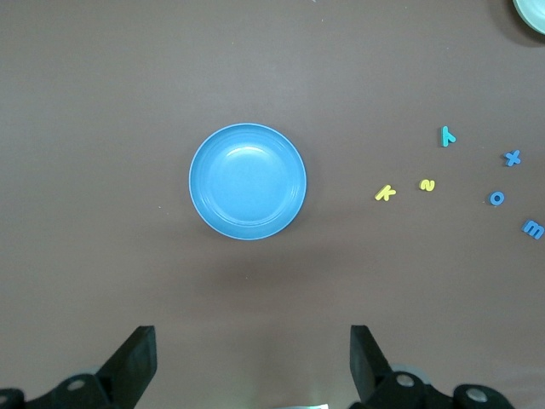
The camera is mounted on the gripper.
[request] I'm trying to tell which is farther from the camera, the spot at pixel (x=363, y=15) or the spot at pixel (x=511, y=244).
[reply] The spot at pixel (x=511, y=244)
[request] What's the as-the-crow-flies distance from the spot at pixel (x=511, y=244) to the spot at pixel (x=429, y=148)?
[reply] 248 mm
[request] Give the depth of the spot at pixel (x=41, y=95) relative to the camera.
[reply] 543 mm
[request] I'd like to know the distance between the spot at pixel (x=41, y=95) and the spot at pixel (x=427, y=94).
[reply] 648 mm
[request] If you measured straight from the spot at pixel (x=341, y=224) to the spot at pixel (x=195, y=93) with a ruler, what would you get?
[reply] 340 mm
